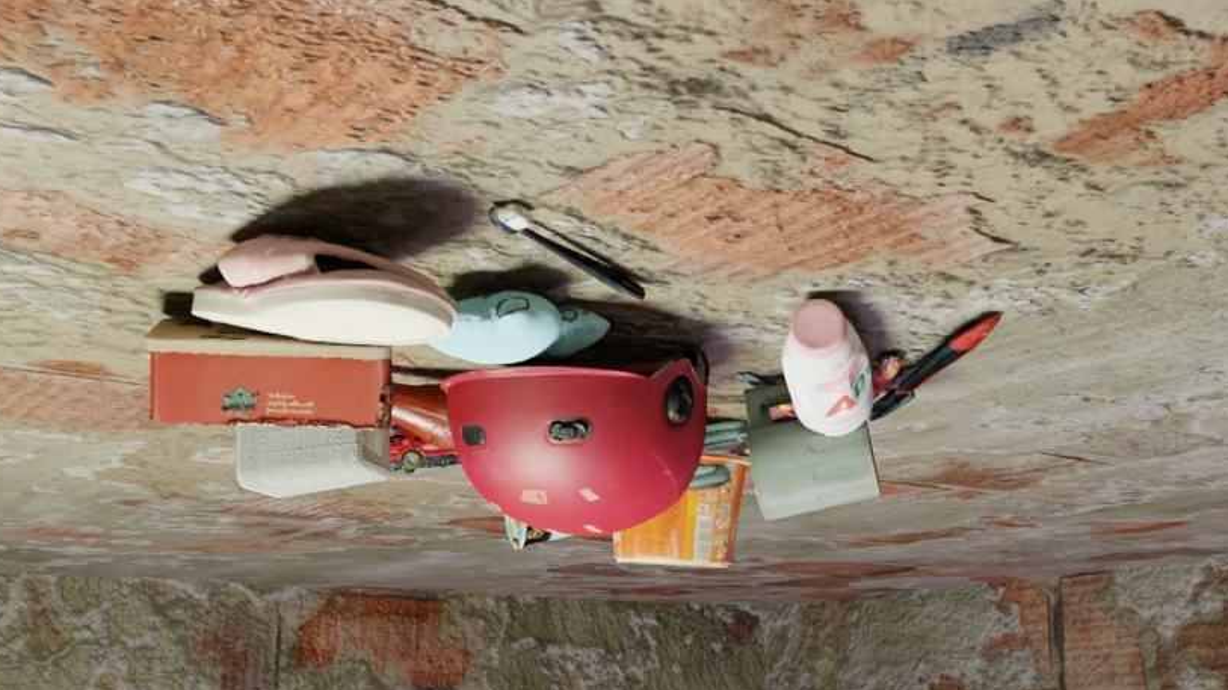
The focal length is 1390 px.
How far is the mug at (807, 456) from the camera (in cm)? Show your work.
Endpoints: (782, 383), (782, 518)
Actual size: about 11.8 cm
Apparent size = 518 - 383 = 135 px
Depth = focal length * actual size / apparent size = 1390 * 11.8 / 135 = 121.5 cm
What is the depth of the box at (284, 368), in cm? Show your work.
Endpoints: (149, 370), (392, 381)
Actual size: about 17.7 cm
Apparent size = sqrt((392 - 149)^2 + (381 - 370)^2) = 243 px
Depth = focal length * actual size / apparent size = 1390 * 17.7 / 243 = 101.2 cm
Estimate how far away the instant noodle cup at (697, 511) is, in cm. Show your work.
Endpoints: (613, 535), (735, 534)
Actual size: about 12.6 cm
Apparent size = sqrt((735 - 613)^2 + (535 - 534)^2) = 122 px
Depth = focal length * actual size / apparent size = 1390 * 12.6 / 122 = 143.6 cm
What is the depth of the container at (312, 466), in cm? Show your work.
Endpoints: (235, 461), (389, 461)
Actual size: about 14.0 cm
Apparent size = 389 - 235 = 154 px
Depth = focal length * actual size / apparent size = 1390 * 14.0 / 154 = 126.4 cm
